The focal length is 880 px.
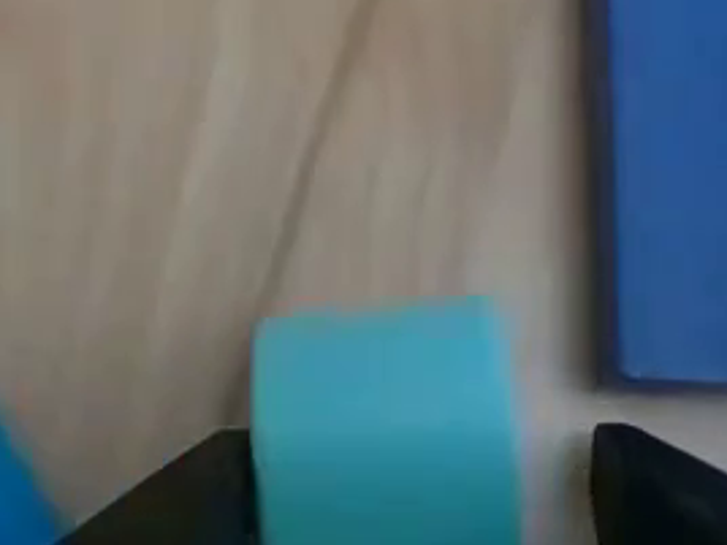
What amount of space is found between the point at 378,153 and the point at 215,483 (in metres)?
0.056

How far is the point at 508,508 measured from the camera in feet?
0.316

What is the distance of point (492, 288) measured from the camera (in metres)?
0.118

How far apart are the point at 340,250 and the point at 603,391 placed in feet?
0.129

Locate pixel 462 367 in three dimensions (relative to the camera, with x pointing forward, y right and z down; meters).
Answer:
(0.099, 0.011, 0.011)

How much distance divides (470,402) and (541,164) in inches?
1.62

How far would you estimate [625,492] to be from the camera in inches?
3.70

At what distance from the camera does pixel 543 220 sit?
0.120 metres

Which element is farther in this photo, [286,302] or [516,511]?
[286,302]

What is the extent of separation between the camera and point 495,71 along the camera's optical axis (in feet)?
0.416

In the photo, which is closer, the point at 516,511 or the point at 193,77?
the point at 516,511

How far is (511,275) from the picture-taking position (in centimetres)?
11.9

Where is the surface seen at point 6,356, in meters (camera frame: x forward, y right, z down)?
(0.119, -0.049, 0.012)

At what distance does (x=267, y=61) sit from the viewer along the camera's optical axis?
0.129 meters

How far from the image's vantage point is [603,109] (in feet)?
0.385

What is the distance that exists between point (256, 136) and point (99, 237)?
26mm
